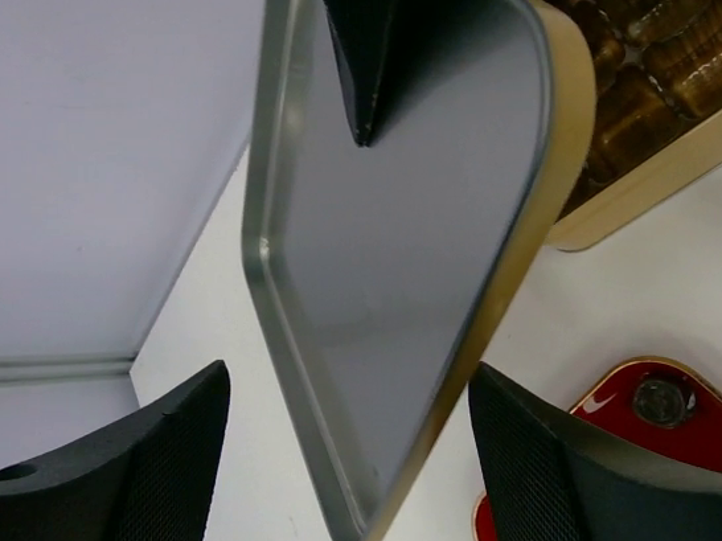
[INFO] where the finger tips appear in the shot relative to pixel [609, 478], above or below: above
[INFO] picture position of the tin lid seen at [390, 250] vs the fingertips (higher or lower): higher
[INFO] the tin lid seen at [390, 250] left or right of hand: right
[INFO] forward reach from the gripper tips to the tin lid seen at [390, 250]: 3.5 cm
